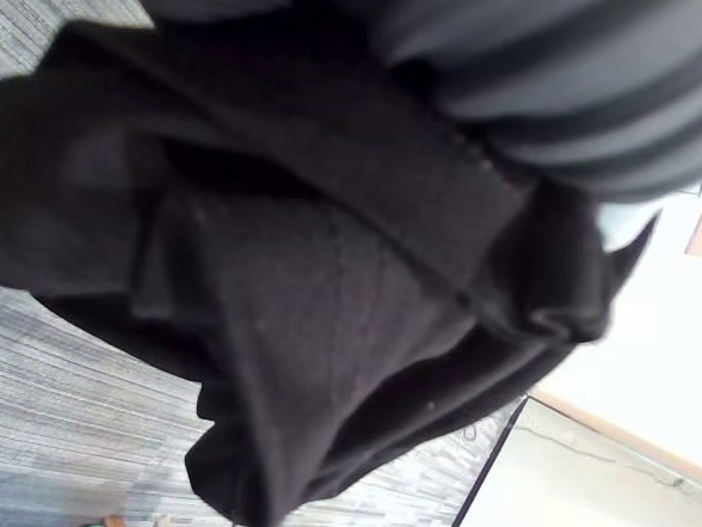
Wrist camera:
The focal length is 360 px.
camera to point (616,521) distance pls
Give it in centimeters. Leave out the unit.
174.5
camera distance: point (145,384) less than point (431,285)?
Nope.
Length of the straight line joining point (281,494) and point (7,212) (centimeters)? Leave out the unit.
5.9
